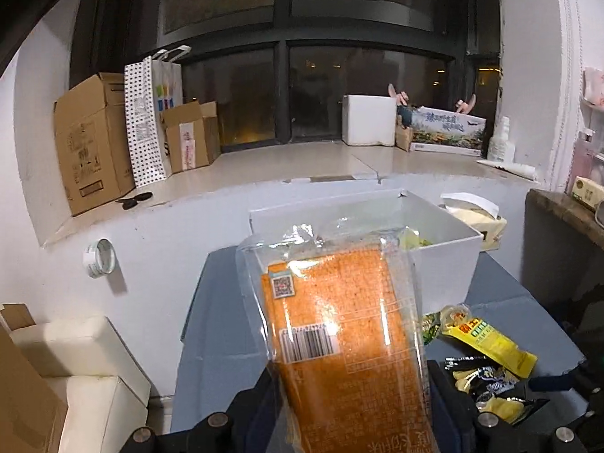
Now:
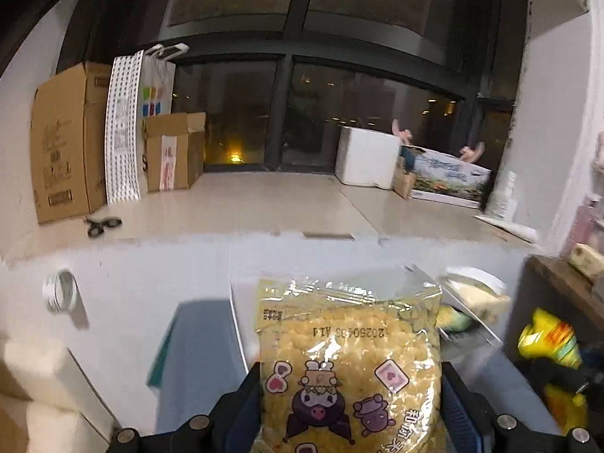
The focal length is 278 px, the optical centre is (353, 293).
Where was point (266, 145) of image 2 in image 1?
[276, 121]
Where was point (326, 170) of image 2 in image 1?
[334, 137]
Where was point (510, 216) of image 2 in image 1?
[509, 158]
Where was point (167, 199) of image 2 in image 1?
[190, 175]
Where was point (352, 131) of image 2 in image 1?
[350, 97]
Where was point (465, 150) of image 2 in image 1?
[460, 104]
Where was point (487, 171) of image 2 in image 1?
[483, 120]
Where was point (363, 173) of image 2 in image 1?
[366, 134]
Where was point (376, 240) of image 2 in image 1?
[375, 179]
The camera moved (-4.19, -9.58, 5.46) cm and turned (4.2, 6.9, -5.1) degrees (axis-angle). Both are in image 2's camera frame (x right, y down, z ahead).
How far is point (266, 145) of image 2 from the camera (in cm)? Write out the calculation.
In image 1: (276, 121)
Lens distortion: too large to triangulate
Estimated depth ~ 79.6 cm
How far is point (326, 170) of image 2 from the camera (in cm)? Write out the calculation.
In image 1: (334, 137)
Lens distortion: too large to triangulate
Estimated depth ~ 90.0 cm
